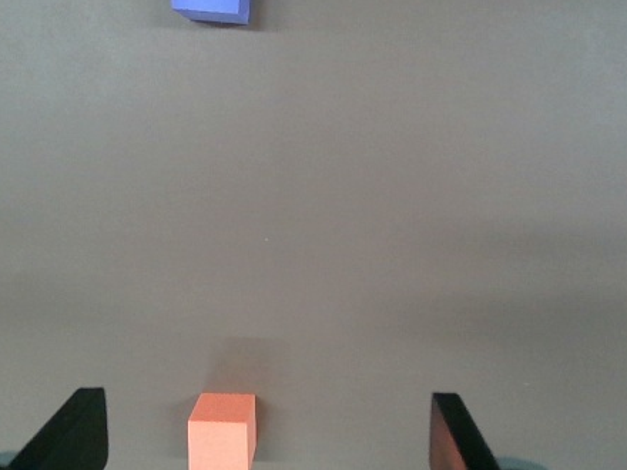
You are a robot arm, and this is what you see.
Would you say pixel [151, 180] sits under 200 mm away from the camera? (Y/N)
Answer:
N.
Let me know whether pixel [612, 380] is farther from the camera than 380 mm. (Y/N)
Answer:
Y.
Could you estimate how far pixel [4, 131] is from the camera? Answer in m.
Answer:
The camera is 0.551 m from pixel [4, 131].
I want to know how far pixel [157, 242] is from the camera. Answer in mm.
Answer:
I'd say 573 mm.
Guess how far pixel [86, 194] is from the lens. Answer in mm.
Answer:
Pixel [86, 194] sits about 563 mm away.
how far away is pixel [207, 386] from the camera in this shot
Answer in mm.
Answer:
Looks like 609 mm.
